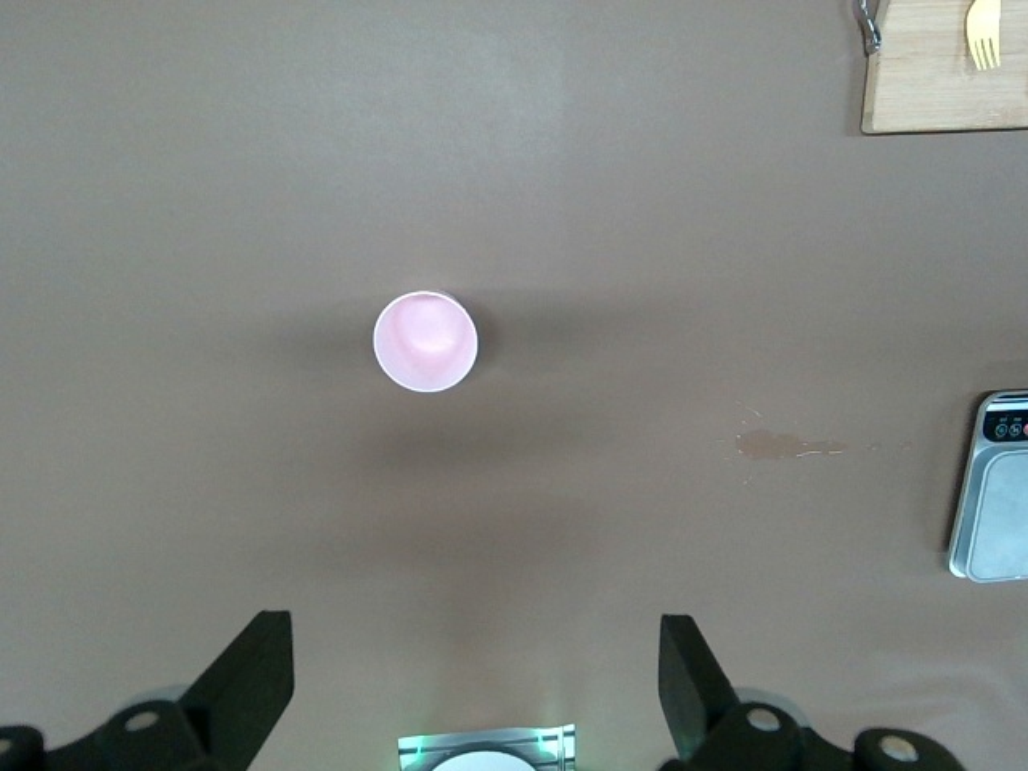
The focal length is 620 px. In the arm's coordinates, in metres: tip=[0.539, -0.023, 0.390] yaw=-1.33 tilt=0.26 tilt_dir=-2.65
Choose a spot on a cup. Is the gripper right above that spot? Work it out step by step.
Cup: at (428, 341)
Spot straight below the gripper: (476, 313)
Gap right in the picture ≈ -0.042 m
Gap up in the picture ≈ -0.022 m
Picture right, in the arm's axes = (cos(yaw), sin(yaw)) = (cos(-1.33), sin(-1.33)) = (0.238, -0.971)
Picture up, in the arm's axes = (-sin(yaw), cos(yaw)) = (0.971, 0.238)
Move = gap right × picture right + gap up × picture up = -0.042 × (0.238, -0.971) + (-0.022) × (0.971, 0.238) = (-0.031, 0.036) m
Target = tip + move = (0.539, -0.023) + (-0.031, 0.036) = (0.508, 0.013) m
Distance to move = √((-0.031)² + 0.036²) = 0.048 m
Lined up (within 0.02 m)? 0.048 ≥ 0.02, so no
